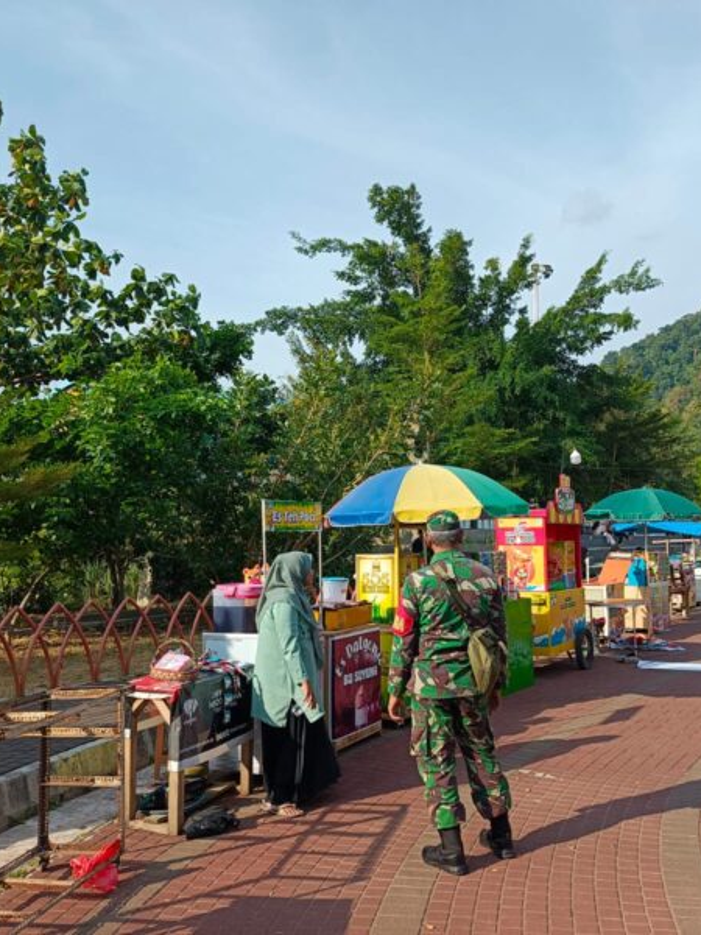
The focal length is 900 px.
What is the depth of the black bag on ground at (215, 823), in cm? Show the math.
Edge pixels: (183, 832), (238, 818)
True size ≈ 33.3 cm
Size in pixels = √((238 - 183)² + (832 - 818)²) = 57 px
Depth = focal length × true size / size in pixels = 900 × 33.3 / 57 = 525.8 cm
